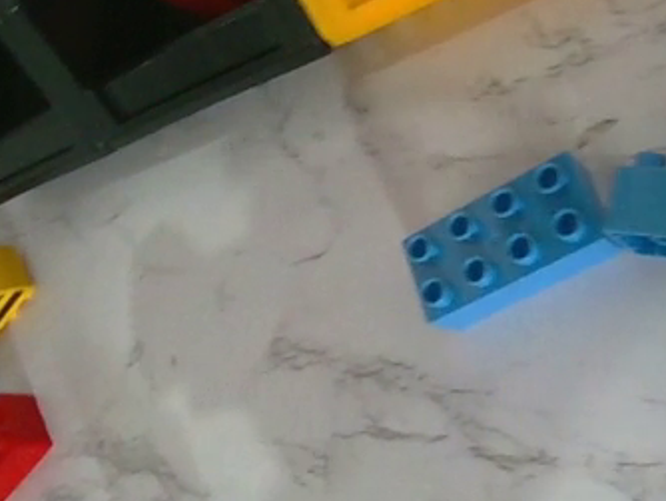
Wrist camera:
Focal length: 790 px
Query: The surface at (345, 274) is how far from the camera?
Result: About 30.0 cm
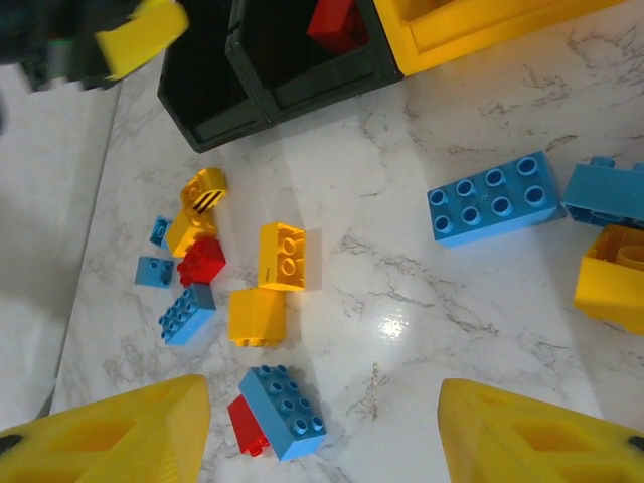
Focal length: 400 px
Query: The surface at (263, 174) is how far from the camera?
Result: About 37.4 cm
